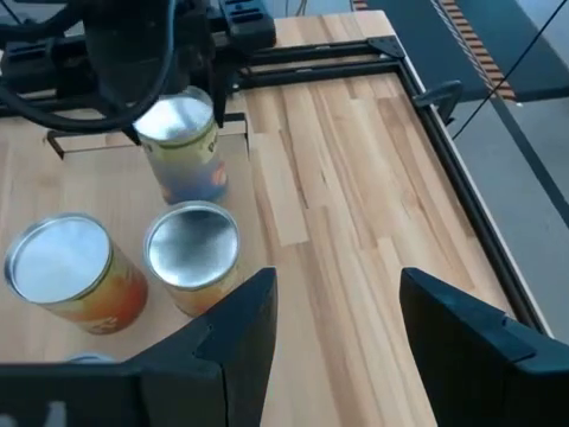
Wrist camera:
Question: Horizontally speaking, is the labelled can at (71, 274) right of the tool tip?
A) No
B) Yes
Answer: A

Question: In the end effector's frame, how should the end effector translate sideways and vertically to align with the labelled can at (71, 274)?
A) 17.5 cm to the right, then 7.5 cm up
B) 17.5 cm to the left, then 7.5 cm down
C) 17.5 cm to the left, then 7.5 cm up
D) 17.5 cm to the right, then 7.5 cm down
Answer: B

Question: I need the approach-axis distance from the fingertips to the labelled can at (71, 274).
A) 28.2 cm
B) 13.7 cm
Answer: B

